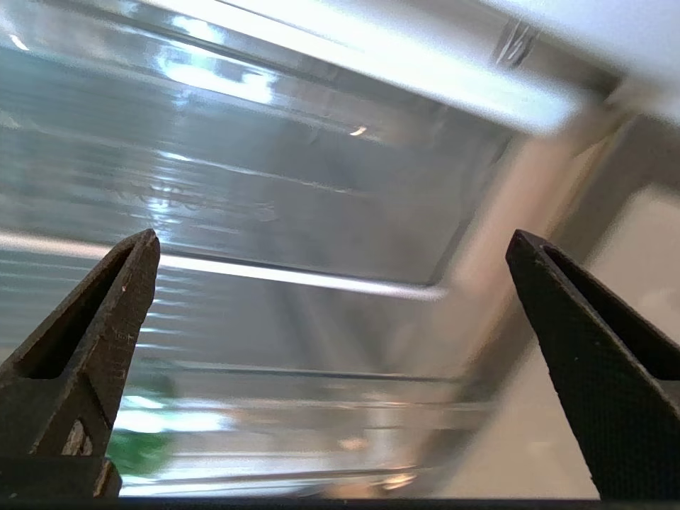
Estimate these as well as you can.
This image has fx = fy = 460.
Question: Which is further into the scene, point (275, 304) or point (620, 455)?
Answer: Point (275, 304).

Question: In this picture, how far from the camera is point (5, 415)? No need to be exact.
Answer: Roughly 63 mm.

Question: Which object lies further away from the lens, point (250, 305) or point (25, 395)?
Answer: Point (250, 305).

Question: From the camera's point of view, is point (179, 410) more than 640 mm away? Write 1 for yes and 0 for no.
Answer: 0

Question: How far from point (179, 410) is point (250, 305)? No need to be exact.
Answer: Roughly 108 mm.

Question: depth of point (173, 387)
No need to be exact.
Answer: Roughly 362 mm.

